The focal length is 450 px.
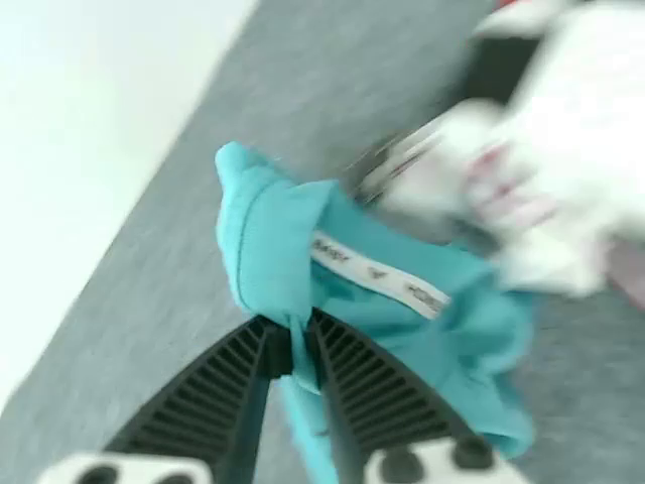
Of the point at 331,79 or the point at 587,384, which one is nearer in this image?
the point at 587,384

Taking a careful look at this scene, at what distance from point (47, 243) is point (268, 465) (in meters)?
0.284

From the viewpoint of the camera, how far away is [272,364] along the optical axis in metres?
0.119

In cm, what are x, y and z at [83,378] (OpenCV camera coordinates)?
(-22.8, 13.0, 43.9)

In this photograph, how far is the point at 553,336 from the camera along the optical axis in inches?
12.11

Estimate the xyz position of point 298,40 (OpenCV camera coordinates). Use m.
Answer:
(-0.022, -0.207, 0.465)

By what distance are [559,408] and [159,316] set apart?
336mm

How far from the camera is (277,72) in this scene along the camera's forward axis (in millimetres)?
464

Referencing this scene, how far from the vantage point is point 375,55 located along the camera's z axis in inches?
16.81

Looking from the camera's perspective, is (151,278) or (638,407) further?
(151,278)

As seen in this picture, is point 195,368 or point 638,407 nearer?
point 195,368

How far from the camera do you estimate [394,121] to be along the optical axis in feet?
1.312

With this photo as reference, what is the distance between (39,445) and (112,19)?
39.5 cm

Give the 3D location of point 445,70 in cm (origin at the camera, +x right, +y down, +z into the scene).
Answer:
(10.9, -15.1, 39.7)

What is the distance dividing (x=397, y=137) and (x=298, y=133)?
97 millimetres

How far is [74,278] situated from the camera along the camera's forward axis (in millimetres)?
466

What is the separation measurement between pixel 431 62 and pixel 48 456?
1.659ft

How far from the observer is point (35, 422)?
1.459 feet

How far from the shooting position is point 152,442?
0.269 feet

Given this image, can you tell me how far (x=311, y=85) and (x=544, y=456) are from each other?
36.1 centimetres

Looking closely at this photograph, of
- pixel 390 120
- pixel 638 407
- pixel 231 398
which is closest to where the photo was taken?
pixel 231 398

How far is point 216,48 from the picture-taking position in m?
0.470

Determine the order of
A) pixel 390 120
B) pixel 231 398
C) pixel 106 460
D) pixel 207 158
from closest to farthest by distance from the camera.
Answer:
pixel 106 460
pixel 231 398
pixel 390 120
pixel 207 158
